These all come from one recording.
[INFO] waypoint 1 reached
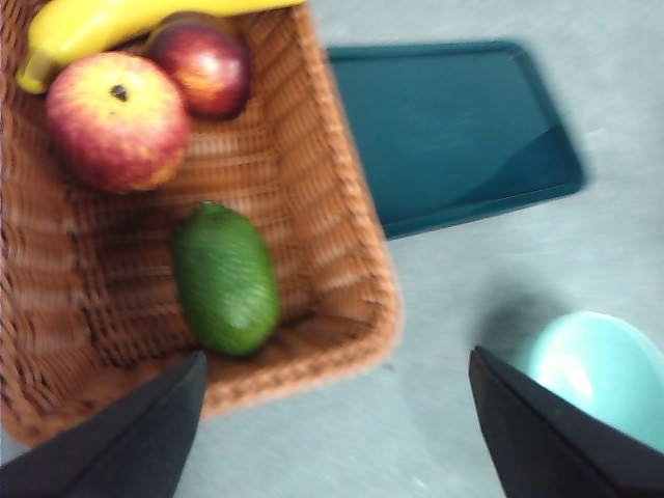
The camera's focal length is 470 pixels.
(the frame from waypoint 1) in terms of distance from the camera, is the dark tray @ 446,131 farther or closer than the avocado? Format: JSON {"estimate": "farther"}
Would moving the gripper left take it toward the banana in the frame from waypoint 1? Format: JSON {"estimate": true}
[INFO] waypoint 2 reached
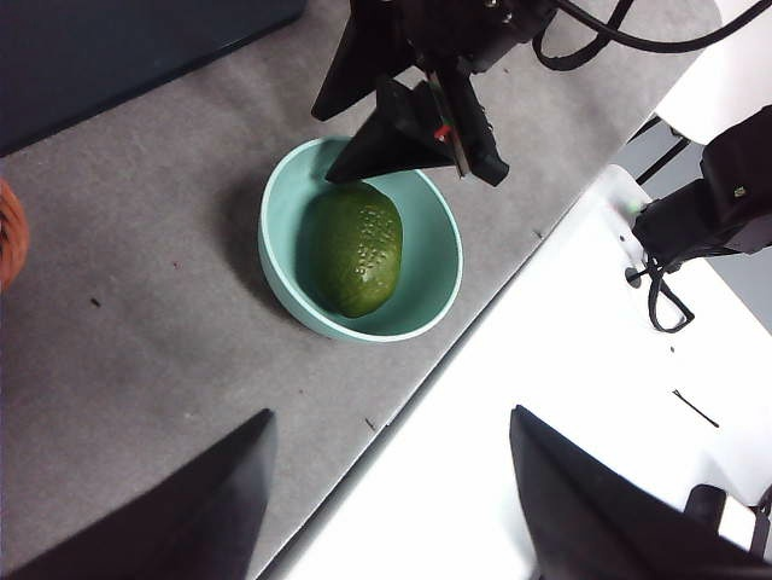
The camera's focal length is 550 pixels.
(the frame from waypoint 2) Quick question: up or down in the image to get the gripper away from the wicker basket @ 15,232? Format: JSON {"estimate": "down"}
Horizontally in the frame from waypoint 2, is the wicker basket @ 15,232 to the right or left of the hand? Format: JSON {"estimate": "left"}
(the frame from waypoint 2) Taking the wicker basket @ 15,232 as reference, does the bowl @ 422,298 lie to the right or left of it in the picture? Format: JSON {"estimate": "right"}
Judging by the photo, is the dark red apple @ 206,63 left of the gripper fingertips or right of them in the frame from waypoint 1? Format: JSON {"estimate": "left"}
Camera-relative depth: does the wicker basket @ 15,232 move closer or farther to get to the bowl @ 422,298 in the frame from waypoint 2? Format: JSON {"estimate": "farther"}
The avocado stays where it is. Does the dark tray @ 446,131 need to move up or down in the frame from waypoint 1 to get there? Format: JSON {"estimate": "down"}
